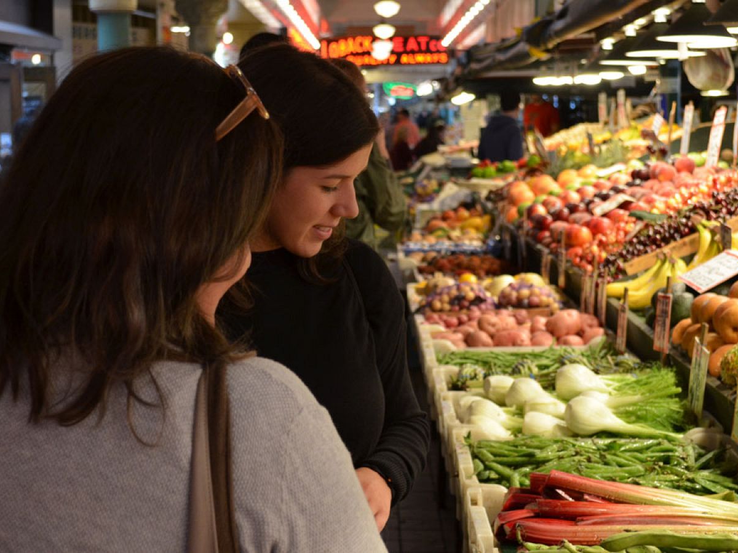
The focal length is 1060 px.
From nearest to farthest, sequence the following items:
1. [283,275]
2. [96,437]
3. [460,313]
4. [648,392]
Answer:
[96,437] < [283,275] < [648,392] < [460,313]

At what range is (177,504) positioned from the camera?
1033mm

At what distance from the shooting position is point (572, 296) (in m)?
6.23

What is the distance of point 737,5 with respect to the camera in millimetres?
3922

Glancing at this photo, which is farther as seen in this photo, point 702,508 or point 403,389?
point 702,508

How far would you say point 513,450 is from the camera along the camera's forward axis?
3442mm

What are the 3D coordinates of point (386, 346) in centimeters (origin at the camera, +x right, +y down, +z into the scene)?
(4, 14, 213)

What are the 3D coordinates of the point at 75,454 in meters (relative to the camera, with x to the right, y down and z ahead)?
(-0.29, 0.17, 1.03)

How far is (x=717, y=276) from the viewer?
13.7ft

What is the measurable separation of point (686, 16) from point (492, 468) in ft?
9.11

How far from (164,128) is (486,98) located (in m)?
19.3

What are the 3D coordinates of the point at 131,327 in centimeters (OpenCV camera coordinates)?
(-24, 5, 105)

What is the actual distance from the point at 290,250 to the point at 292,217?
9 centimetres

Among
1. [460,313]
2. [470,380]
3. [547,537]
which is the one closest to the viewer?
[547,537]

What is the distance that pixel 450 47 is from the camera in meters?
29.1

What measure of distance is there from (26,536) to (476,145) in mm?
17245

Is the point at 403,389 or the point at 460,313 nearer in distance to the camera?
the point at 403,389

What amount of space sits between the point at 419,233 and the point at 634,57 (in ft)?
10.9

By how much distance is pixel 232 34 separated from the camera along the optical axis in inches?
961

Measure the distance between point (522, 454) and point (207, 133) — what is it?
250 cm

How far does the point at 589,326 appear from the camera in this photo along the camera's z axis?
5236 mm

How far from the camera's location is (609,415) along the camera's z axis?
11.9 feet

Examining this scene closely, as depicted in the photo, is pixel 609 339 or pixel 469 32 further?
pixel 469 32
